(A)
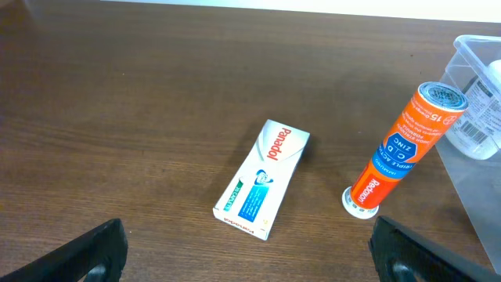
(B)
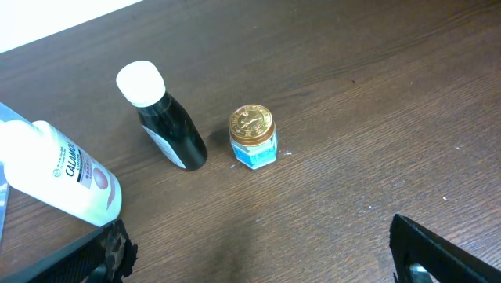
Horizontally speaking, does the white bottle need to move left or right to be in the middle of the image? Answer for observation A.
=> left
